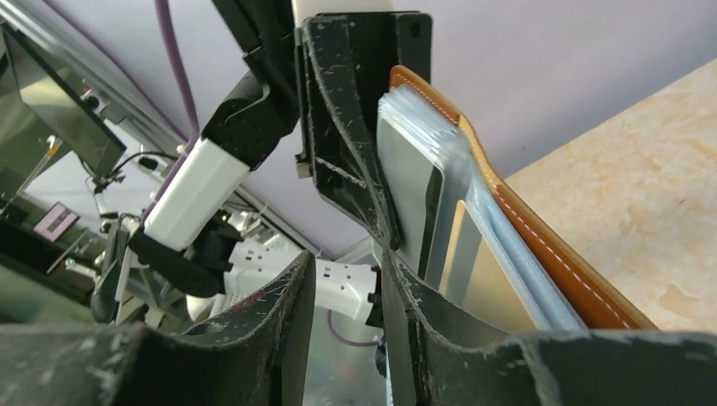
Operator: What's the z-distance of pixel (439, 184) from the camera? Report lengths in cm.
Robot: Approximately 13.4 cm.
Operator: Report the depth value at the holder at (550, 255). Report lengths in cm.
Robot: Approximately 10.6 cm.
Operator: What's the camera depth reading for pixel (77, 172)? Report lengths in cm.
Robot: Approximately 321.6 cm.
